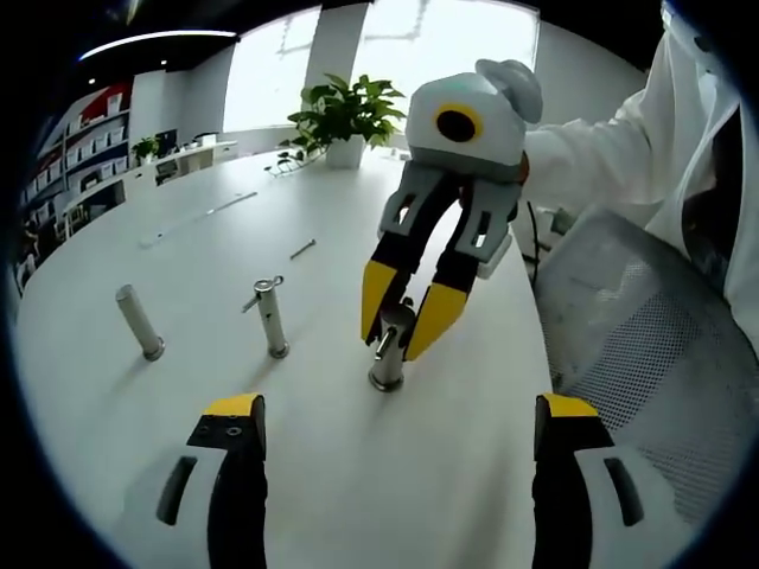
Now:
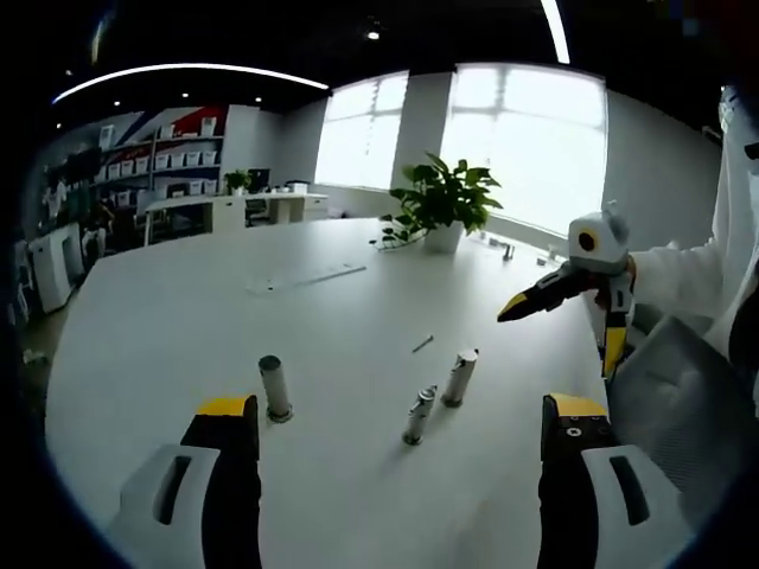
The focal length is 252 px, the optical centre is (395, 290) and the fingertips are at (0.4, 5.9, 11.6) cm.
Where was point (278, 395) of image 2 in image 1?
[144, 329]
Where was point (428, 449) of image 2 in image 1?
[295, 359]
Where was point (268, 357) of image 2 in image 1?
[124, 287]
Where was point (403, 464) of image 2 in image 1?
[269, 380]
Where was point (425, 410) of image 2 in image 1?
[268, 307]
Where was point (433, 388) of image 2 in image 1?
[277, 279]
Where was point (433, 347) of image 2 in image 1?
[316, 251]
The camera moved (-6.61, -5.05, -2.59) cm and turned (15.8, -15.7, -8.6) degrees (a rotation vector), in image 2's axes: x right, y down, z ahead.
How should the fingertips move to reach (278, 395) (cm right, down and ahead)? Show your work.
Same point in image 1: (144, 329)
Lens distortion: too large to triangulate
Depth by eye ≈ 18.5 cm
Right of the camera ≈ -10.0 cm
Down from the camera ≈ 8.9 cm
Offset = (right, down, depth) - fingertips = (-10.0, 8.9, 18.5) - (0.4, 5.9, 11.6) = (-10.4, 3.0, 6.9) cm
Between the fingers? no
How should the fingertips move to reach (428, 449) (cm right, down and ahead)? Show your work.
Same point in image 1: (295, 359)
Lens distortion: too large to triangulate
Depth by eye ≈ 19.5 cm
Right of the camera ≈ 3.0 cm
Down from the camera ≈ 14.5 cm
Offset = (right, down, depth) - fingertips = (3.0, 14.5, 19.5) - (0.4, 5.9, 11.6) = (2.6, 8.6, 7.9) cm
Between the fingers? no
